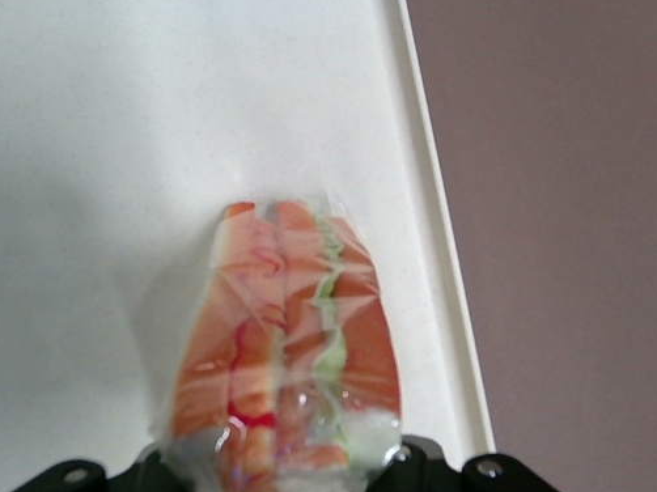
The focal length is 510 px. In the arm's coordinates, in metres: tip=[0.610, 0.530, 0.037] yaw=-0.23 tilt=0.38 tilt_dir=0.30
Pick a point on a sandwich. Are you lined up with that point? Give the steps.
Sandwich: pixel (284, 339)
Spot straight below the gripper: (275, 381)
Gap right in the picture: about -0.016 m
Gap up in the picture: about 0.027 m
Picture right, in the arm's axes = (cos(yaw), sin(yaw)) = (cos(-0.23), sin(-0.23)) = (0.974, -0.228)
Picture up, in the arm's axes = (-sin(yaw), cos(yaw)) = (0.228, 0.974)
Move = gap right * picture right + gap up * picture up = -0.016 * (0.974, -0.228) + 0.027 * (0.228, 0.974) = (-0.009, 0.030) m
New position = tip + move = (0.610, 0.530) + (-0.009, 0.030) = (0.601, 0.560) m
Length of the move = sqrt((-0.009)^2 + 0.030^2) = 0.031 m
Lined up (within 0.02 m)? 0.031 >= 0.02, so no
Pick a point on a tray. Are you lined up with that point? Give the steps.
Tray: pixel (106, 77)
Spot straight below the gripper: (275, 381)
Gap right in the picture: about -0.060 m
Gap up in the picture: about 0.112 m
Picture right, in the arm's axes = (cos(yaw), sin(yaw)) = (cos(-0.23), sin(-0.23)) = (0.974, -0.228)
Picture up, in the arm's axes = (-sin(yaw), cos(yaw)) = (0.228, 0.974)
Move = gap right * picture right + gap up * picture up = -0.060 * (0.974, -0.228) + 0.112 * (0.228, 0.974) = (-0.033, 0.123) m
New position = tip + move = (0.610, 0.530) + (-0.033, 0.123) = (0.577, 0.653) m
Length of the move = sqrt((-0.033)^2 + 0.123^2) = 0.127 m
Lined up (within 0.02 m)? 0.127 >= 0.02, so no
